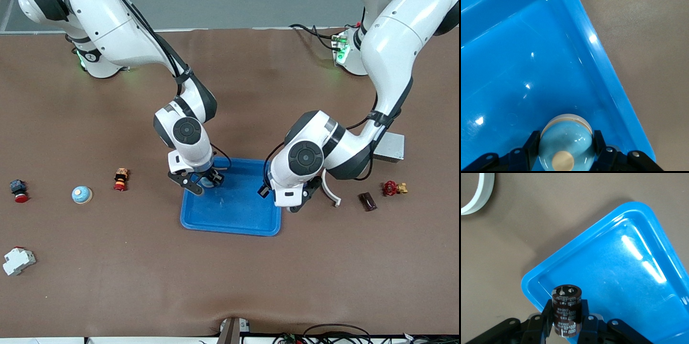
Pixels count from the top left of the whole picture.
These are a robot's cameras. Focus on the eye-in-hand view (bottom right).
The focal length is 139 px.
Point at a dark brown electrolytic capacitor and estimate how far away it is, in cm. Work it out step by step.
Location: (567, 310)
Endpoints: (553, 311), (581, 311)
Size in the image = 581 - 553 = 28 px
Physical size ≈ 2.8 cm
Depth = focal length * physical size / size in the image = 139 * 2.8 / 28 = 13.9 cm
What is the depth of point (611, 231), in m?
0.238
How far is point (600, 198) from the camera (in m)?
0.225
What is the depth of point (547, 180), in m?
0.223
